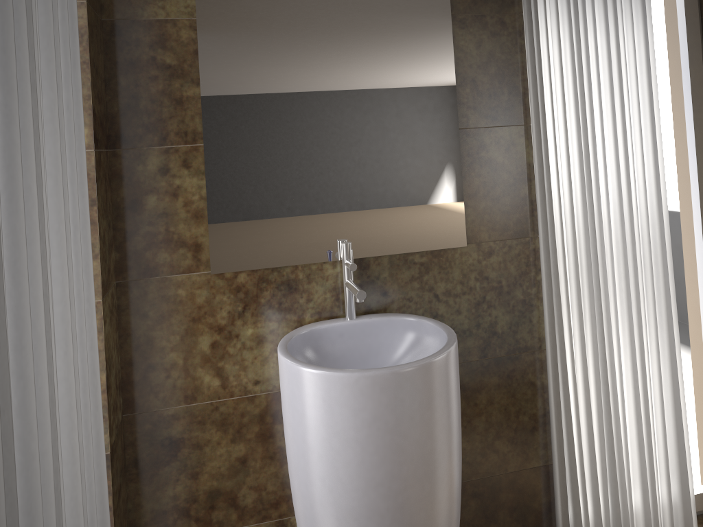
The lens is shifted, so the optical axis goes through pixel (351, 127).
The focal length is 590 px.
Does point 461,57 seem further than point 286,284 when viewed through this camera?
Yes

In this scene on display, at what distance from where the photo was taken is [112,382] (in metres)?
1.47

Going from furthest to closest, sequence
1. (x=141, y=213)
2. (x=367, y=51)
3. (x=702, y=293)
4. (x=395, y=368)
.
(x=702, y=293) → (x=367, y=51) → (x=141, y=213) → (x=395, y=368)

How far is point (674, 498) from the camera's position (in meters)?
1.93

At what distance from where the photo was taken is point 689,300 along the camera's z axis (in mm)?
2342

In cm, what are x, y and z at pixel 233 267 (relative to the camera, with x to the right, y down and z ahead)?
(-33, 39, 167)

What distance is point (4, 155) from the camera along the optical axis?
2.26ft

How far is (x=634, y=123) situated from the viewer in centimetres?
196

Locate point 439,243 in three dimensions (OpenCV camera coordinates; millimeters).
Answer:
(266, 353, 1805)

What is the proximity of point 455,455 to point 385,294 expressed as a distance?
1.58 ft

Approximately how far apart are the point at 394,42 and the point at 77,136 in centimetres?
100

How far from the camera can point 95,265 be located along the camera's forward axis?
4.61 feet

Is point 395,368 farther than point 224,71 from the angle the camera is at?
No

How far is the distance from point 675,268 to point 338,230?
355 cm

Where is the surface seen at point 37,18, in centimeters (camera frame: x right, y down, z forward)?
(-46, -16, 87)

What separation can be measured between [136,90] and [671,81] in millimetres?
2010

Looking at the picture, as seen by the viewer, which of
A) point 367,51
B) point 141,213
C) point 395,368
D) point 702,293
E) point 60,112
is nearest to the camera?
point 60,112

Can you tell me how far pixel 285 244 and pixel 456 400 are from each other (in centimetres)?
61

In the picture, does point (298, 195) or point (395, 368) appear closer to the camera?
point (395, 368)

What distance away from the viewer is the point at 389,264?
178cm

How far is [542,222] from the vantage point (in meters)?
1.85

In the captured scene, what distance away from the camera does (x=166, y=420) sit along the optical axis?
1617mm

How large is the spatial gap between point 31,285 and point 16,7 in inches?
13.7
